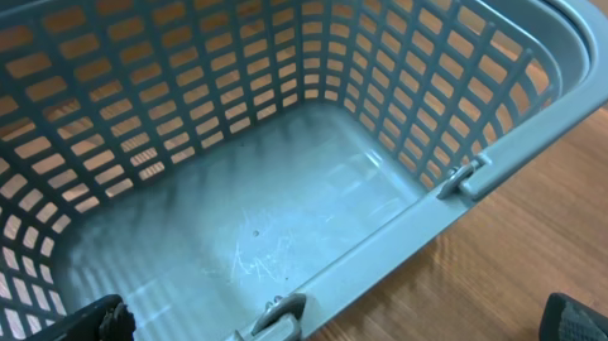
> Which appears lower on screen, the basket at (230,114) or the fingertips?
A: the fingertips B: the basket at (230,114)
A
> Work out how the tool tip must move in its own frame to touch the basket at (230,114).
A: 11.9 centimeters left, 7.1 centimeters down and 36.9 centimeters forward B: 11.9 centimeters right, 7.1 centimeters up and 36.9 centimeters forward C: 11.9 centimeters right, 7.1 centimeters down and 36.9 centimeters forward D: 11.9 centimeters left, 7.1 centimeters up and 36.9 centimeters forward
A
